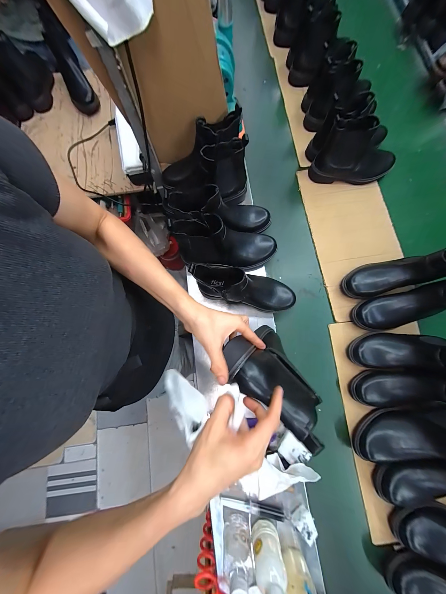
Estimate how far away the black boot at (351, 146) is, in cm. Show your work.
Edge pixels: (311, 162), (394, 162)
True size ≈ 25.1 cm
Size in pixels = 394 - 311 = 83 px
Focal length ≈ 200 px
Depth = focal length * true size / size in pixels = 200 * 25.1 / 83 = 60.5 cm
